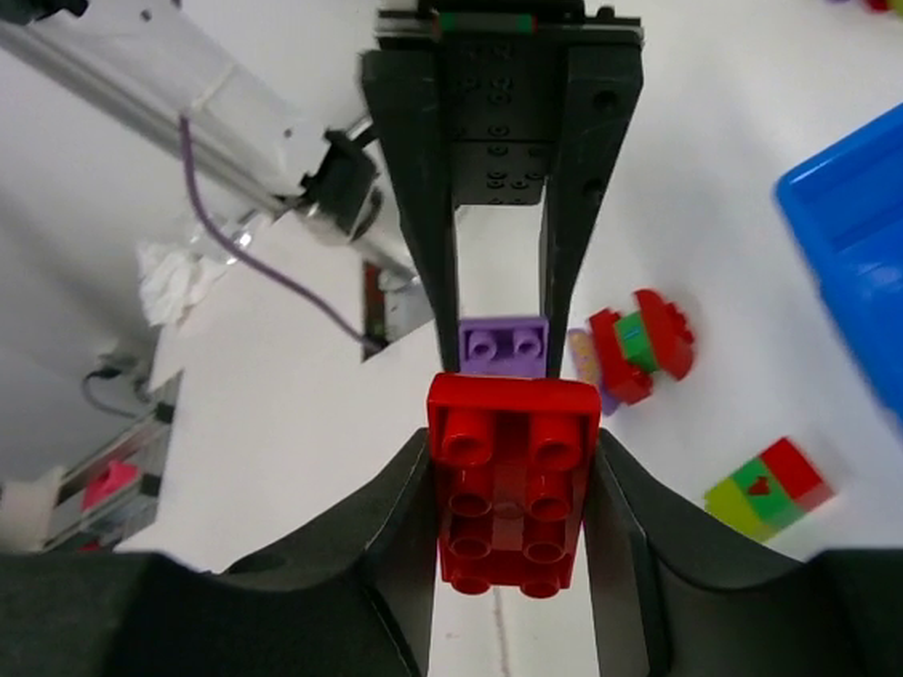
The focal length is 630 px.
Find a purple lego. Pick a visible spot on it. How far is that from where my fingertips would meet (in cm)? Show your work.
Where the fingertips would meet: at (512, 445), depth ≈ 14.9 cm
Purple lego: at (505, 346), depth ≈ 21.3 cm
Forward = object depth - fingertip depth = 21.3 - 14.9 = 6.4 cm
Right of the fingertips ≈ -0.4 cm
Down from the fingertips ≈ -2.4 cm
Straight-line distance = √(forward² + right² + down²) = √(6.4² + (-0.4)² + (-2.4)²) = 6.8 cm
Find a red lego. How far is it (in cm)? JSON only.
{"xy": [513, 482], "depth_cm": 13.2}
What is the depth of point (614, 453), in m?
0.127
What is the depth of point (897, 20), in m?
0.437
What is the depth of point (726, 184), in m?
0.470
